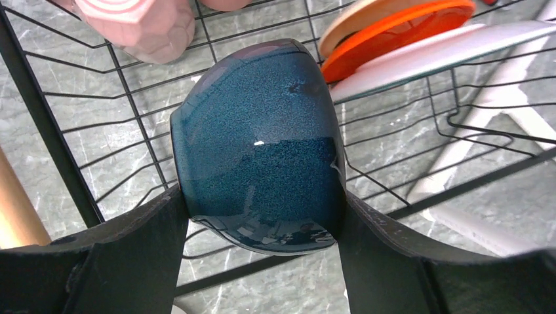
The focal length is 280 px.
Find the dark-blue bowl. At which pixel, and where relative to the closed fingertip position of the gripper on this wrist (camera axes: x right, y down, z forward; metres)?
(262,150), offset (0.001, -0.020, -0.042)

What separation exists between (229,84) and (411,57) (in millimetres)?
147

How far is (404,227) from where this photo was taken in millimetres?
90

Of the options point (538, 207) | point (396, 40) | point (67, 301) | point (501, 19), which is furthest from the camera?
point (538, 207)

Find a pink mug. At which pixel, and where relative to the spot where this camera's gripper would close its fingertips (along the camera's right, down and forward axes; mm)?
(138, 26), offset (-90, -109, 45)

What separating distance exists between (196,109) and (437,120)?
15.03 inches

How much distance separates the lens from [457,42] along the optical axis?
7.32 inches

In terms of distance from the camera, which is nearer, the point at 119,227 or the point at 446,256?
the point at 446,256

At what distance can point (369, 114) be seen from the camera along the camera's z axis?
0.375 metres

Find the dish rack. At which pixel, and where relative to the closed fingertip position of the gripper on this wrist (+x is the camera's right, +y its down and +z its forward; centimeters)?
(42, 111), offset (-14.2, -4.7, 2.7)

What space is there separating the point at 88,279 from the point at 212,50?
304 millimetres

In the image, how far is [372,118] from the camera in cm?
37.7

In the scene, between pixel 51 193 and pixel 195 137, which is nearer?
pixel 195 137

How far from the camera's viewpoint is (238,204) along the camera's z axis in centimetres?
11.2

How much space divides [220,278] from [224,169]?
5.43 inches

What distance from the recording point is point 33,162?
314mm

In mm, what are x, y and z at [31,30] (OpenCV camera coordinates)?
(-255, -134, 292)

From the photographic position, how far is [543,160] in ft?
0.814

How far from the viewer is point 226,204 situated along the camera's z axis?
0.114 metres

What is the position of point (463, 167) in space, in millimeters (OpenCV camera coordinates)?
(278, 12, 417)
